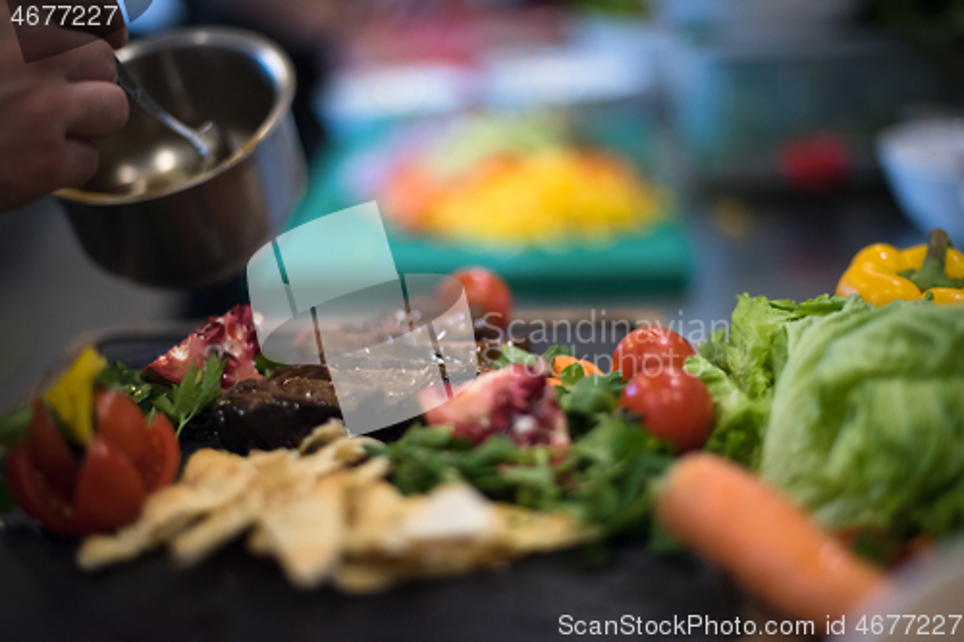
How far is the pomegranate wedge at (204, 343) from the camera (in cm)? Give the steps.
Edge pixels: (144, 374), (256, 332)
Actual size ≈ 4.3 cm
Apparent size = √((256 − 144)² + (374 − 332)²) = 120 px
Focal length ≈ 1700 px
Distance from the camera = focal length × actual size ÷ apparent size = 1700 × 4.3 ÷ 120 = 60.9 cm
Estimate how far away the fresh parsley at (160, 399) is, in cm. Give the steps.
Edge pixels: (95, 385), (219, 385)
Actual size ≈ 4.4 cm
Apparent size = 219 − 95 = 124 px
Distance from the camera = focal length × actual size ÷ apparent size = 1700 × 4.4 ÷ 124 = 60.3 cm
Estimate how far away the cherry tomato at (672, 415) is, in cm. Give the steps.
Edge pixels: (631, 377), (710, 435)
Actual size ≈ 3.2 cm
Apparent size = √((710 − 631)² + (435 − 377)²) = 98 px
Distance from the camera = focal length × actual size ÷ apparent size = 1700 × 3.2 ÷ 98 = 55.5 cm
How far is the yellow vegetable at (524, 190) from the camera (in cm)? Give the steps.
Edge pixels: (385, 213), (649, 183)
Actual size ≈ 15.4 cm
Apparent size = √((649 − 385)² + (213 − 183)²) = 266 px
Distance from the camera = focal length × actual size ÷ apparent size = 1700 × 15.4 ÷ 266 = 98.4 cm
